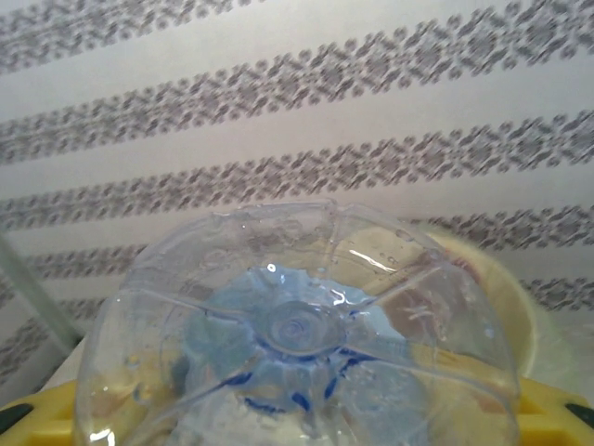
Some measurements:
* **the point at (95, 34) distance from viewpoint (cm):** 50.6
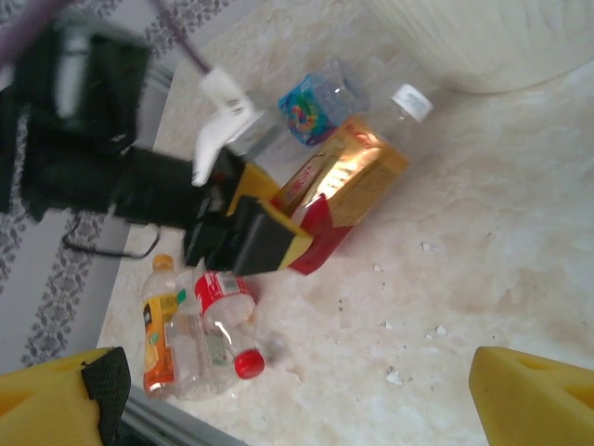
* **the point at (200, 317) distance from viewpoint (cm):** 43.4
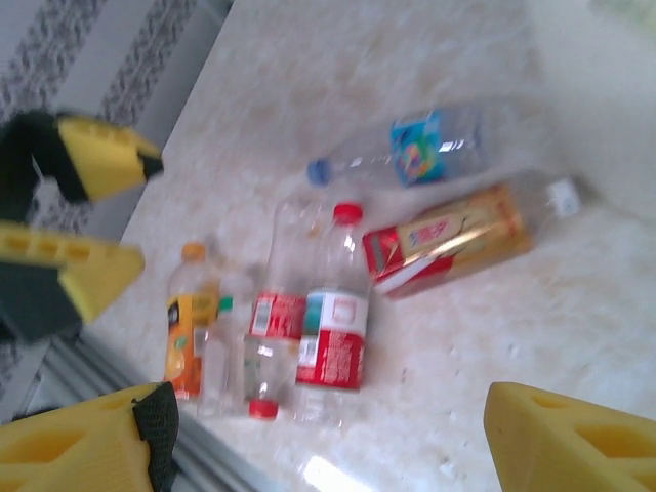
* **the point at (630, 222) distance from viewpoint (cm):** 32.9
